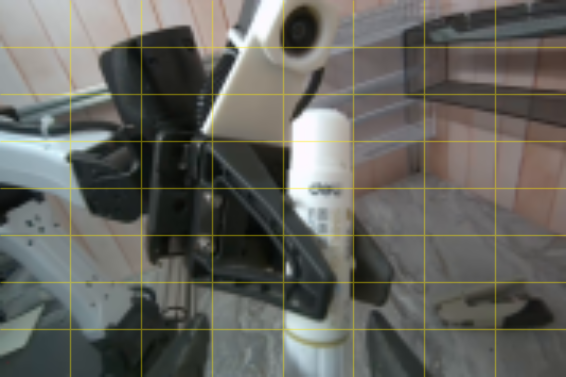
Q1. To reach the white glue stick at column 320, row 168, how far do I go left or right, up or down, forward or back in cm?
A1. right 1.3 cm, up 4.5 cm, forward 2.3 cm

